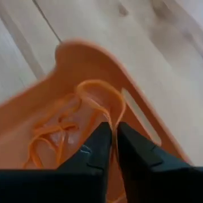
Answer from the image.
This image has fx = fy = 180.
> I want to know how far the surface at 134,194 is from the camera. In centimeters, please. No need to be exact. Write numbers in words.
eight centimetres
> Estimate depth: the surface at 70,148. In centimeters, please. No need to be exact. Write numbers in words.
eighteen centimetres
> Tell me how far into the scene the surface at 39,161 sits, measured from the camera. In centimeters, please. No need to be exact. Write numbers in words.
eighteen centimetres
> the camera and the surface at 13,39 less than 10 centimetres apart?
no
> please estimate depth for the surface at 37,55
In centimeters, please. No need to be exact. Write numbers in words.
twenty-one centimetres
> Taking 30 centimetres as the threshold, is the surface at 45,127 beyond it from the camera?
no
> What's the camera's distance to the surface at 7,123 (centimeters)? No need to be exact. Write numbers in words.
seventeen centimetres
